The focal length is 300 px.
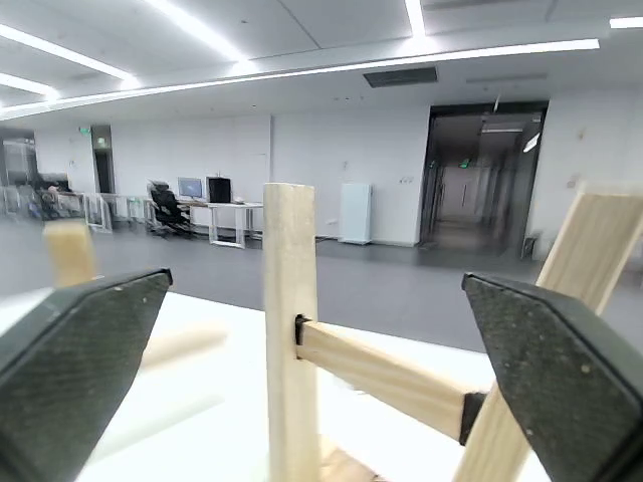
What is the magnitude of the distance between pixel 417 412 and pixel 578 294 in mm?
97

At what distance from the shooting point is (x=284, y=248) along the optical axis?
209mm

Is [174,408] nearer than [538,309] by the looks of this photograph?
No

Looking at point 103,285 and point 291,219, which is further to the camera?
point 291,219

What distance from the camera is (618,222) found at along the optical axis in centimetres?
9.7

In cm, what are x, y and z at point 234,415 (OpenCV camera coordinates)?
(-8.5, 15.7, 30.5)

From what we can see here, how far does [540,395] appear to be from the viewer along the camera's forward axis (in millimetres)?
63

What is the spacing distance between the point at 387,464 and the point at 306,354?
129 mm

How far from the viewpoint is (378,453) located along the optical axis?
26.4 cm

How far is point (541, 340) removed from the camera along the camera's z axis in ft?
0.208

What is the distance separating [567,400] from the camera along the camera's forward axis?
57 mm

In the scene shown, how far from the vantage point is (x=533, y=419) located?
65 mm

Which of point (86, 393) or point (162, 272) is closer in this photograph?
point (86, 393)

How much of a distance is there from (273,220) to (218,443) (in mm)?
208

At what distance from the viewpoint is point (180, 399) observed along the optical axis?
1.067 ft

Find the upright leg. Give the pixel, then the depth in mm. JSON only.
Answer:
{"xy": [289, 332], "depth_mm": 215}

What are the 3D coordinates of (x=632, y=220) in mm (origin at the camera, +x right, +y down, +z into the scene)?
(99, -12, 95)

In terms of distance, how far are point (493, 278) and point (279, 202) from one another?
0.149 metres
